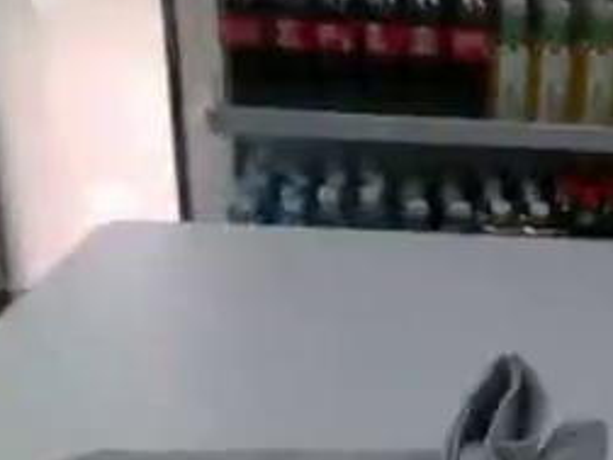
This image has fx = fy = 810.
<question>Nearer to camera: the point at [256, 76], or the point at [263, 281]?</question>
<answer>The point at [263, 281].</answer>
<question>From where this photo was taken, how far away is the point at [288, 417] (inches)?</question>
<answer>About 15.0 inches.</answer>
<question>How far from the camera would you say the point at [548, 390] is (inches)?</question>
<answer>About 15.6 inches.</answer>
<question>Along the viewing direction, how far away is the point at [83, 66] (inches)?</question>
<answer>About 79.5 inches.</answer>
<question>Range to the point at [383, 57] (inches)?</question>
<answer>About 52.0 inches.</answer>
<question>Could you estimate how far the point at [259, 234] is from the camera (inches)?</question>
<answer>About 24.4 inches.</answer>
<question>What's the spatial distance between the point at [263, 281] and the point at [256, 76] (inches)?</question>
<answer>About 34.8 inches.</answer>
